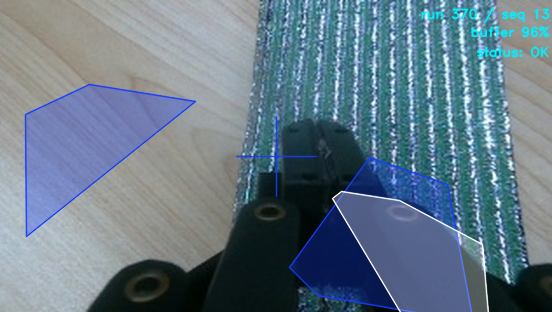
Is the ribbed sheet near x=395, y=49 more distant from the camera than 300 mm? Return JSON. {"estimate": false}
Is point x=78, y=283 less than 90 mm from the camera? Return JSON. {"estimate": false}
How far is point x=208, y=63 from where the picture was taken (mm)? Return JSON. {"estimate_mm": 141}
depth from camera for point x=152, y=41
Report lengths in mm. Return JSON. {"estimate_mm": 143}
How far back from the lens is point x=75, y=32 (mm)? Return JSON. {"estimate_mm": 141}
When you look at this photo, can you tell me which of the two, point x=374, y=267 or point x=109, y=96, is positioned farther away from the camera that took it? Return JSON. {"estimate": "point x=109, y=96"}
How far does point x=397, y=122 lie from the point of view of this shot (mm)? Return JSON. {"estimate_mm": 137}
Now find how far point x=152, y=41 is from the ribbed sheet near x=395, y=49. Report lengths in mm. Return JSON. {"estimate_mm": 94}
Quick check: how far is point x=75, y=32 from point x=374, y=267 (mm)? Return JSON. {"estimate_mm": 135}
